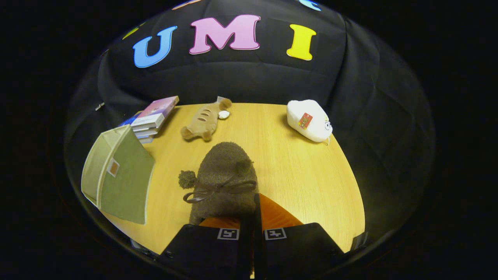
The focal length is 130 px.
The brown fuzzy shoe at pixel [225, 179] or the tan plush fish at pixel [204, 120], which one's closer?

The brown fuzzy shoe.

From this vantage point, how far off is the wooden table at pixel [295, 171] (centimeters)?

34.4 cm.

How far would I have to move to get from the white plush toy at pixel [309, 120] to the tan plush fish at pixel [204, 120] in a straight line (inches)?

13.5 in.

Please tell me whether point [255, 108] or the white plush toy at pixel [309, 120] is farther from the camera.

Point [255, 108].

